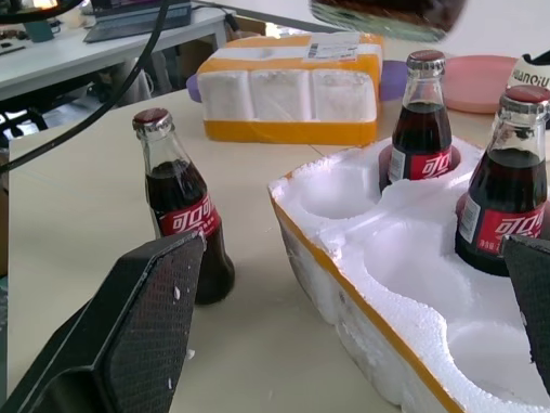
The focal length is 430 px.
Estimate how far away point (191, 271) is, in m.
0.09
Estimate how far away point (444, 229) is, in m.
0.30
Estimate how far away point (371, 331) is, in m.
0.26
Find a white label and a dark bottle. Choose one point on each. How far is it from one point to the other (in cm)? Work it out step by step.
White label: pixel (471, 211), depth ≈ 28.4 cm
Dark bottle: pixel (420, 154), depth ≈ 33.7 cm
Gap in the image plane ≈ 5.0 cm
Depth gap = 33.7 - 28.4 = 5.3 cm
Total distance = sqrt(gap in the image plane^2 + depth gap^2) = sqrt(5.0^2 + 5.3^2) = 7.3 cm
